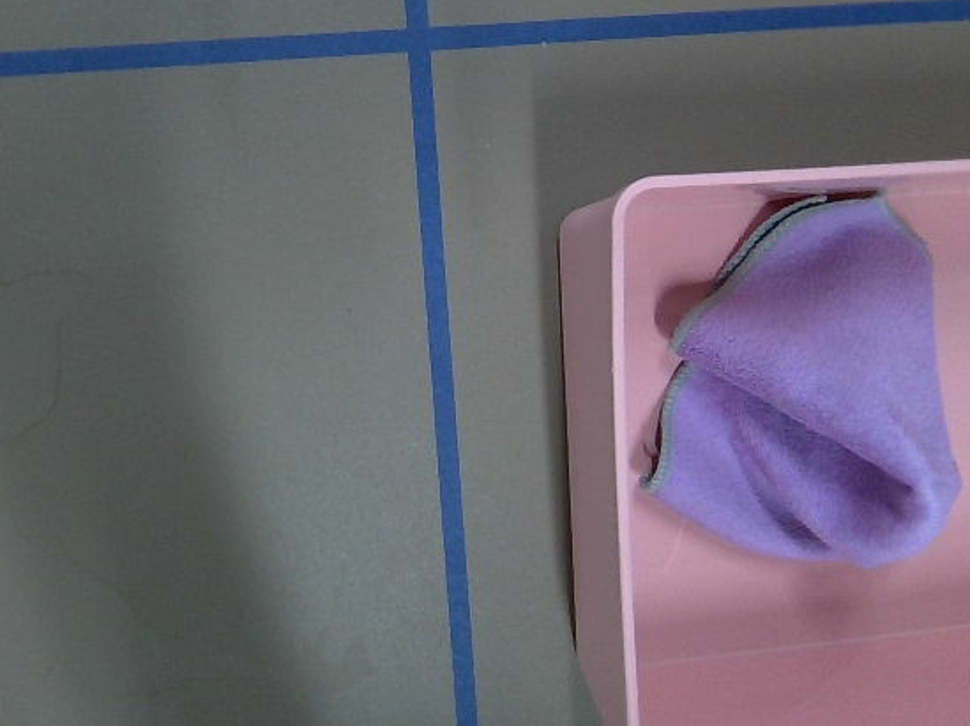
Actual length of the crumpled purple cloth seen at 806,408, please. 16.8 centimeters.
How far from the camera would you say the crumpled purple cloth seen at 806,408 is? 33.2 centimeters.
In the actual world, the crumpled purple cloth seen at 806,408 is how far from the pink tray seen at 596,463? 9.0 centimeters.
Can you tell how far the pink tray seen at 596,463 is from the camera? 32.5 centimeters.
